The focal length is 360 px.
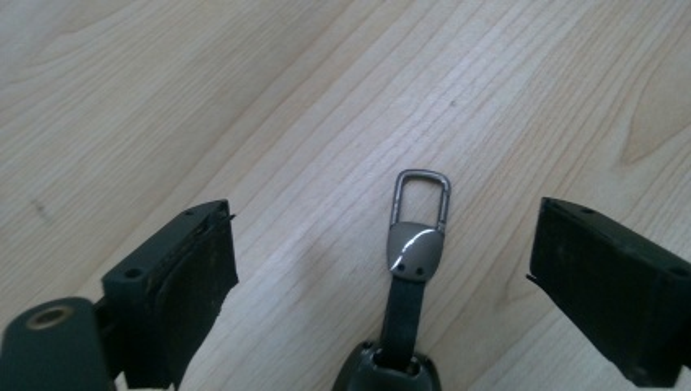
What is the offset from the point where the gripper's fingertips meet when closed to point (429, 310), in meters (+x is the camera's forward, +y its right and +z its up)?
(0.021, 0.022, -0.036)

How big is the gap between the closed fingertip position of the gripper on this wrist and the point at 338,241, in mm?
34

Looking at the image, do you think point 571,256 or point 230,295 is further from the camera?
point 230,295

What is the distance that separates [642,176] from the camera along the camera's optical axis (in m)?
0.133

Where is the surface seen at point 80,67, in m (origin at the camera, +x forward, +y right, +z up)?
(0.170, -0.129, 0.062)

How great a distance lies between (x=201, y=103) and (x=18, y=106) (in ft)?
0.307

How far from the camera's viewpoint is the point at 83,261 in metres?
0.153

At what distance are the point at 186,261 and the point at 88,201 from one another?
0.398 ft

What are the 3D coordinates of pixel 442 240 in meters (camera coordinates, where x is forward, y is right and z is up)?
(0.132, 0.036, -0.017)

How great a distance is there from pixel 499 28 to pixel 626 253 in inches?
4.64

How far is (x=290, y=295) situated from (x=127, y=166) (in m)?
0.094

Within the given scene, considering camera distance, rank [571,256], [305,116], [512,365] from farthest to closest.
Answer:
[305,116] → [512,365] → [571,256]

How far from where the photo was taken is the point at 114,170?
159 mm

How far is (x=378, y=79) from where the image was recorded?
15.2 cm

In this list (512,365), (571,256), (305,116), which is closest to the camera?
(571,256)

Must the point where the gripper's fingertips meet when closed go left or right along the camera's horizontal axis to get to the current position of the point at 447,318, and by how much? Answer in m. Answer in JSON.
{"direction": "right", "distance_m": 0.029}

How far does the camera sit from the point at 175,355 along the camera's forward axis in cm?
6.6

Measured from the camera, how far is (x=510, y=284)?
13.2 centimetres

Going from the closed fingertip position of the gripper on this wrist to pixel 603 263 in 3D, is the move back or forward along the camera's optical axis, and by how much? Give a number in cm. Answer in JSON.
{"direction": "back", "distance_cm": 4.2}

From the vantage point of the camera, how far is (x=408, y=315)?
0.123 metres

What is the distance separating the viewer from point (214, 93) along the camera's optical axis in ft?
0.525

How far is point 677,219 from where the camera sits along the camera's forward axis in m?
0.130

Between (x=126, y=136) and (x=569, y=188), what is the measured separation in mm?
191

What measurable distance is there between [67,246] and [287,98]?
0.385ft

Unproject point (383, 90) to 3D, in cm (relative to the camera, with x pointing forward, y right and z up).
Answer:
(15.1, 1.6, 4.5)

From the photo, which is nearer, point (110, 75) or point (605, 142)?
point (605, 142)

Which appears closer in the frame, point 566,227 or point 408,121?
point 566,227
